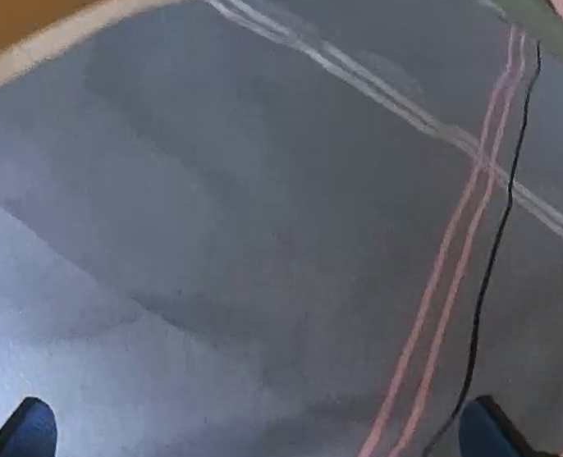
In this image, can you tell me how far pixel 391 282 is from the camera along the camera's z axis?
260mm

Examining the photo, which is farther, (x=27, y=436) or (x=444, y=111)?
(x=444, y=111)

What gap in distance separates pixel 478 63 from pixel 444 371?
0.30m

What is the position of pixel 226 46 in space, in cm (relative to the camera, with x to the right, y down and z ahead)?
(-3.5, -12.0, 31.4)

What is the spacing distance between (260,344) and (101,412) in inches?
2.98

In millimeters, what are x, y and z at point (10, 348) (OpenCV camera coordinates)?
(-109, 47, 178)

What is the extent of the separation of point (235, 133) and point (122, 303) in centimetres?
11.8

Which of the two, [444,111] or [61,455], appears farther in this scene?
[444,111]

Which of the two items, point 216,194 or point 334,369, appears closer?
point 334,369

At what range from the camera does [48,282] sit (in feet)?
0.65

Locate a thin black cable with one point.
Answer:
[506,194]

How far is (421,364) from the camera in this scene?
0.789 feet

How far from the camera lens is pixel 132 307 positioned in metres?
0.21

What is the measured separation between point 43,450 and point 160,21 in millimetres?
286

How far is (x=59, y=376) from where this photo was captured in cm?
18.0

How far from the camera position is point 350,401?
217mm

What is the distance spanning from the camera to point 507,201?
330 millimetres

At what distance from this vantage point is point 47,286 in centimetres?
19.7
